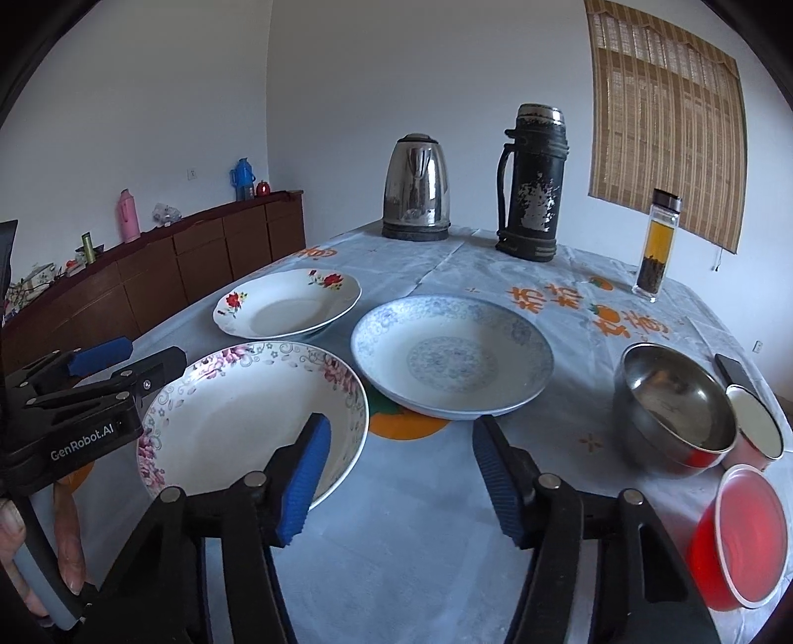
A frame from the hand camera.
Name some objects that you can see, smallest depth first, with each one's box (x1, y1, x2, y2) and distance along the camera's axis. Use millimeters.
white floral plate: [137, 342, 369, 507]; 215 mm
blue and white plate: [351, 295, 554, 420]; 280 mm
white floral plate: [213, 268, 361, 339]; 372 mm
black thermos flask: [496, 104, 569, 262]; 441 mm
silver electric kettle: [382, 133, 450, 241]; 621 mm
blue thermos bottle: [230, 158, 256, 201]; 1989 mm

